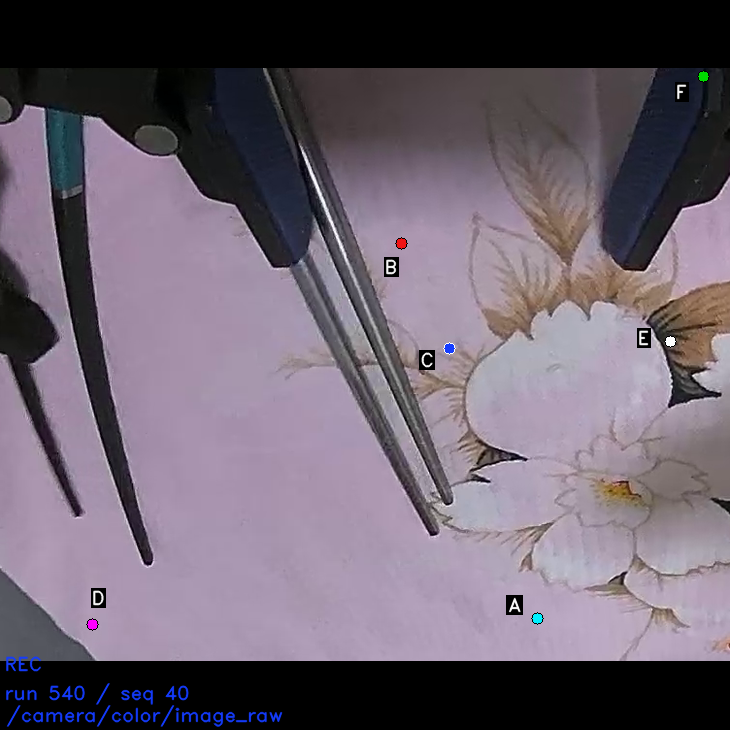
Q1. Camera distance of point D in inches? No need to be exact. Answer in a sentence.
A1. The distance between the camera and point D comes out to 10 inches.

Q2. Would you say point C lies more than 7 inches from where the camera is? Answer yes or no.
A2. no

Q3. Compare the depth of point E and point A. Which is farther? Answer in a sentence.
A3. Of point E and point A, the more remote from the camera is point A.

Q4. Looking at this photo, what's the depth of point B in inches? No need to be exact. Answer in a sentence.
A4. Point B appears at a camera distance of 5 inches.

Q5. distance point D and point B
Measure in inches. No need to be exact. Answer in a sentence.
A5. The segment joining point D and point B has a length of 10 inches.

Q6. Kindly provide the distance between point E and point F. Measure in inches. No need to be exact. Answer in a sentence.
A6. The distance of point E from point F is about 3 inches.

